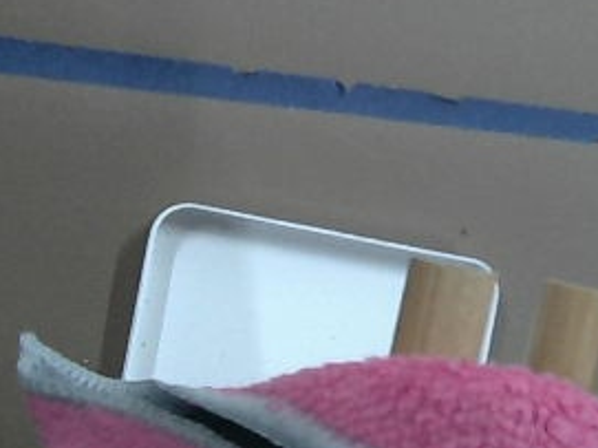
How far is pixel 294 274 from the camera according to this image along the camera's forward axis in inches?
11.98

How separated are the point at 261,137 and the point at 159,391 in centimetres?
14.8

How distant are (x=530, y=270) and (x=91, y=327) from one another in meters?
0.137

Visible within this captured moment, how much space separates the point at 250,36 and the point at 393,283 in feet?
0.277

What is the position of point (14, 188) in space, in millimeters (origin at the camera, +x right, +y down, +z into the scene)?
(-77, -9, 285)

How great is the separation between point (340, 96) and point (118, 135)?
6.6cm

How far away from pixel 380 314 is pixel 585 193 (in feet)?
0.262

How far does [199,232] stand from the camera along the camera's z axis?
0.297m

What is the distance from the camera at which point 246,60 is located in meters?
0.300

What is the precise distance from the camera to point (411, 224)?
31.4 centimetres

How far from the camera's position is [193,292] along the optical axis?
0.297 metres

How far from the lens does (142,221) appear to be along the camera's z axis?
294 millimetres

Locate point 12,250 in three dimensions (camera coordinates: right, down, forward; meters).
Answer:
(-0.078, 0.007, 0.286)

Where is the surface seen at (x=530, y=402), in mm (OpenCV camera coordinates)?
(30, 23, 130)

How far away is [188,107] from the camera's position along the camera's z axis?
296 mm

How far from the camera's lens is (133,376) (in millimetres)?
293

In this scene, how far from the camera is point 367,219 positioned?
1.019 feet

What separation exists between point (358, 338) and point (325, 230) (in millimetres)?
36
